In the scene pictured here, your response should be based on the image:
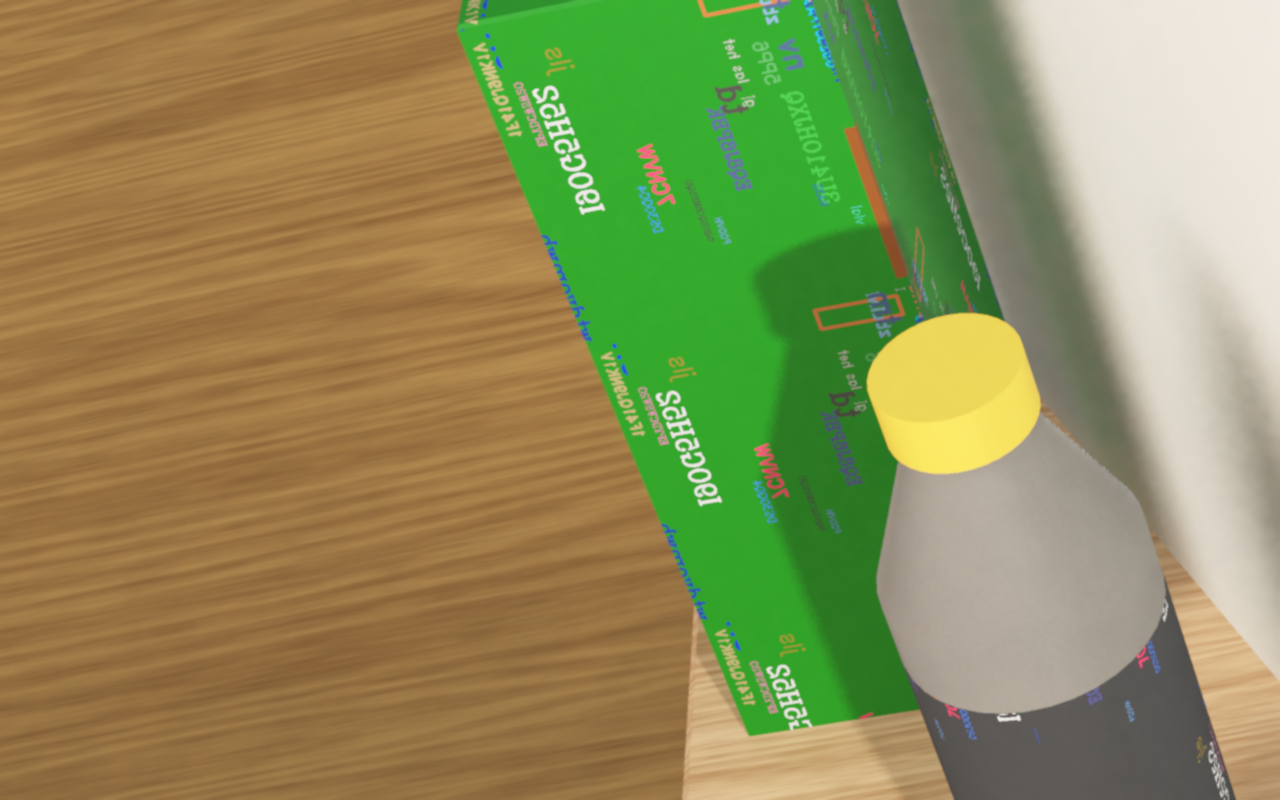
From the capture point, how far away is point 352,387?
2339 mm

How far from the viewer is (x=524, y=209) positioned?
241.0 cm

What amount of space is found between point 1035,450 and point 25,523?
60.87 inches

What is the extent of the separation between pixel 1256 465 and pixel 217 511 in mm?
1431

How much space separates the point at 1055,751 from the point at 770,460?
0.401 ft

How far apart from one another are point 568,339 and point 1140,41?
1487mm

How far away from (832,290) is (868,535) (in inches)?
2.73

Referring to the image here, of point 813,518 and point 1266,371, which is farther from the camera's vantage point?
point 813,518

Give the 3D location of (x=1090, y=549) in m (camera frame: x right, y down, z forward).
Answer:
(0.085, 0.028, 0.848)

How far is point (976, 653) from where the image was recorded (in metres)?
0.851

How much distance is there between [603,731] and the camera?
2.085 metres

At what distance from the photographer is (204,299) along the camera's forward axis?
95.97 inches

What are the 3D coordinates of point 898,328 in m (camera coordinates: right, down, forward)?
(0.054, -0.015, 0.934)

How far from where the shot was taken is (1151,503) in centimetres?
101.7

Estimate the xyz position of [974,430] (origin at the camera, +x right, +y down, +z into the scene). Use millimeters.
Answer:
(62, 6, 830)

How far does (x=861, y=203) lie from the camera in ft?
2.996

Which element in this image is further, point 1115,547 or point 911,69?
point 911,69

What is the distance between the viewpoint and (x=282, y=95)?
2.563 metres

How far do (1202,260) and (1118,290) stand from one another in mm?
79

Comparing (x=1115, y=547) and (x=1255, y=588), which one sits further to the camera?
(x=1255, y=588)

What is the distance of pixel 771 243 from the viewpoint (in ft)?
3.026
